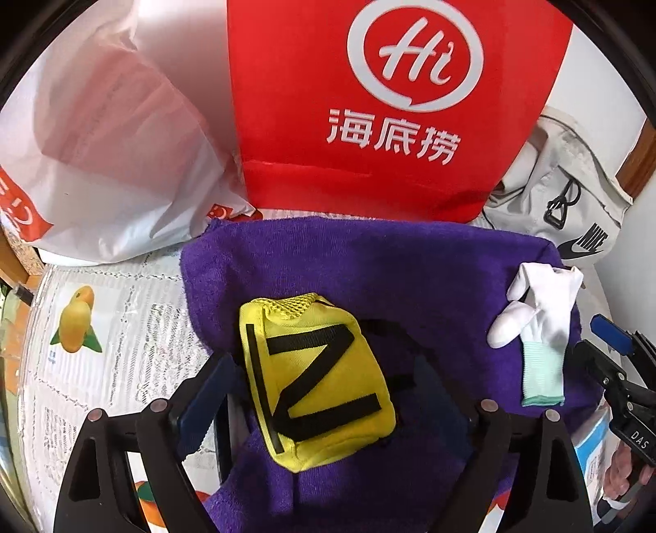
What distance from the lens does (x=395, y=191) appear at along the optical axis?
192 millimetres

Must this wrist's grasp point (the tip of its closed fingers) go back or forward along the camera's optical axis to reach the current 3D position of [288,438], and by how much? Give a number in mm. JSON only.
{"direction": "back", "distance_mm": 18}

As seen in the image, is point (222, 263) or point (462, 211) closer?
point (222, 263)

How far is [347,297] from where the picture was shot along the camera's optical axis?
0.180 metres

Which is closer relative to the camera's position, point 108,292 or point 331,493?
point 331,493

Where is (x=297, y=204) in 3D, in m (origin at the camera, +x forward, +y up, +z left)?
(0.215, 0.071, 0.024)

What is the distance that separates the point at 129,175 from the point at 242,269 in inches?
3.91

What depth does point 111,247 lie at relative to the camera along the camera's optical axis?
14.0cm

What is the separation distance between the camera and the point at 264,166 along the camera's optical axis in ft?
0.590

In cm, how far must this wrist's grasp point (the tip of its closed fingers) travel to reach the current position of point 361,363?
2.6

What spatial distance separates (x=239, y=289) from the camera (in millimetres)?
153

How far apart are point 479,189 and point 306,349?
0.195 m

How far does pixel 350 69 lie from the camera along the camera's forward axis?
0.107 meters

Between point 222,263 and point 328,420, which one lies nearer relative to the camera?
point 328,420

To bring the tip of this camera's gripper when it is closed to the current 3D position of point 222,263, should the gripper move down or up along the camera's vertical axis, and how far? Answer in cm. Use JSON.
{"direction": "up", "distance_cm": 4.8}

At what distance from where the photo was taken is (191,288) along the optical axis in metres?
0.134

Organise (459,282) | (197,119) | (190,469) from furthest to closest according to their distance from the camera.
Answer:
1. (459,282)
2. (197,119)
3. (190,469)

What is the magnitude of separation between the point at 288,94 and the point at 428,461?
0.849 ft

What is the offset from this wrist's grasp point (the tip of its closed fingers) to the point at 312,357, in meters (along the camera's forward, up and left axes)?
(0.008, -0.006, 0.006)

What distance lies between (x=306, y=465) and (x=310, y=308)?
3.60 inches

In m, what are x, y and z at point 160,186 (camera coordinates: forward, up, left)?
(0.137, 0.068, 0.112)

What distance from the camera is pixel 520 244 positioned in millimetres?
199

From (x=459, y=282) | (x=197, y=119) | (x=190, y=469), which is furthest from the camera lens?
(x=459, y=282)

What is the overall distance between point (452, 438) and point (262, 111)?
0.201 metres

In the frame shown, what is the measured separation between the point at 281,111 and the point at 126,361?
210 millimetres

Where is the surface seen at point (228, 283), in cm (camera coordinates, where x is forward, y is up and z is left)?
(14.7, 0.1, 5.8)

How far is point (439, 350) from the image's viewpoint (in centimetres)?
17.0
